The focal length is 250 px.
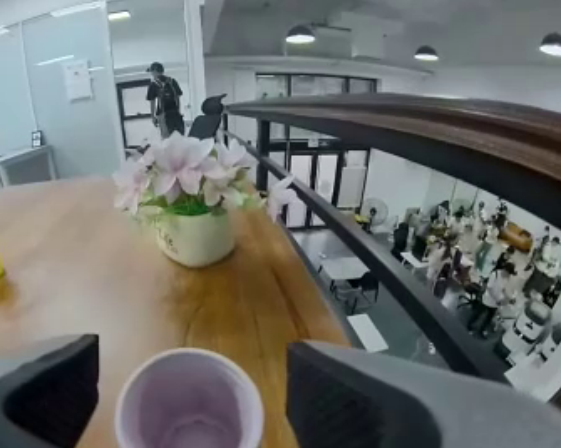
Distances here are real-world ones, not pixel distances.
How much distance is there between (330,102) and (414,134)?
0.220m

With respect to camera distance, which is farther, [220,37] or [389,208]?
[389,208]

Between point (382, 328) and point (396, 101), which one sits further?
point (382, 328)

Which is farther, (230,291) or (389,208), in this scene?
(389,208)

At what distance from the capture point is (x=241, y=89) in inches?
206.06

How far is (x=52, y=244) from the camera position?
0.339 metres

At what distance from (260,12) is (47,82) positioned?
4269mm

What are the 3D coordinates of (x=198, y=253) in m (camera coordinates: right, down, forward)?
(-0.111, 0.042, 0.338)

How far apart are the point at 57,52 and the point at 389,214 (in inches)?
287.47

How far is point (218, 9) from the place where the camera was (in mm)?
2324

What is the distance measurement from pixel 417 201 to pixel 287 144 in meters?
3.283

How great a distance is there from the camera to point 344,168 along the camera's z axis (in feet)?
21.950

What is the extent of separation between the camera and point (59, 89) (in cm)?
194.2

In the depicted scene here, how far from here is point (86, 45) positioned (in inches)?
74.37

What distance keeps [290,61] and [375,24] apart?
1.916 metres

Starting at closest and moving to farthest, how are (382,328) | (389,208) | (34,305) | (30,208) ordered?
1. (34,305)
2. (30,208)
3. (382,328)
4. (389,208)

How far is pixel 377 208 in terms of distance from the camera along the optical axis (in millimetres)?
6661

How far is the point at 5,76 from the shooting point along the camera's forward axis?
5.091 ft

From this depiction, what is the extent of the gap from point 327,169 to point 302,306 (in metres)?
6.612

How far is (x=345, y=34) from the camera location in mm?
4392

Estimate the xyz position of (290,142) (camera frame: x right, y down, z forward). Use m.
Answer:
(0.307, -2.004, 6.337)

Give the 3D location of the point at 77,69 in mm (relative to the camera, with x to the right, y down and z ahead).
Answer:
(-2154, -1834, 1953)

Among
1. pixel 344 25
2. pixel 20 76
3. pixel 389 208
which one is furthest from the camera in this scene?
pixel 389 208
